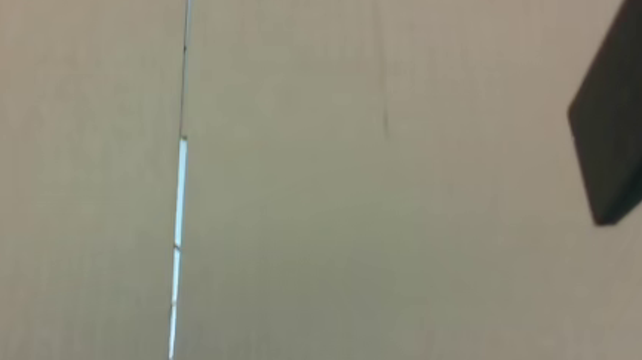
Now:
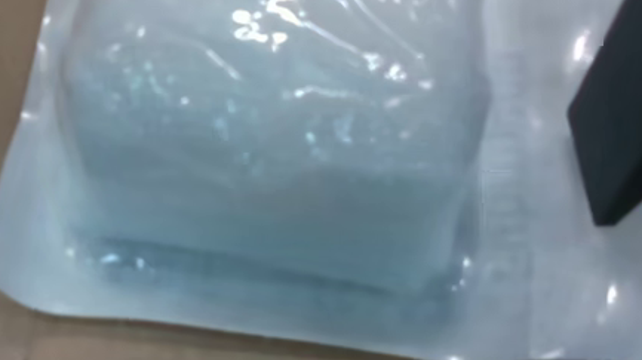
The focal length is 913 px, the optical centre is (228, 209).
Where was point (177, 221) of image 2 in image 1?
out of view
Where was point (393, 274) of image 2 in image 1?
out of view
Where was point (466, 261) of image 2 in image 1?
out of view
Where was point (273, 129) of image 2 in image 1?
out of view
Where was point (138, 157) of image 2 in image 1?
out of view
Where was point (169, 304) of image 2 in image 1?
out of view
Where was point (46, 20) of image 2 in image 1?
out of view
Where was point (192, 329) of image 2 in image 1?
out of view
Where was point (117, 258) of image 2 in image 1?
out of view
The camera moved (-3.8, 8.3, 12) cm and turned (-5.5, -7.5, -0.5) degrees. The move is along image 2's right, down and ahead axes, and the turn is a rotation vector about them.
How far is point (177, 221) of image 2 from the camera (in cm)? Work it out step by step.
In image 1: out of view, so can't triangulate
Estimated depth ≈ 12.1 cm
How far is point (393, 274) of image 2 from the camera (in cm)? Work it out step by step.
In image 1: out of view, so can't triangulate
Estimated depth ≈ 12.1 cm
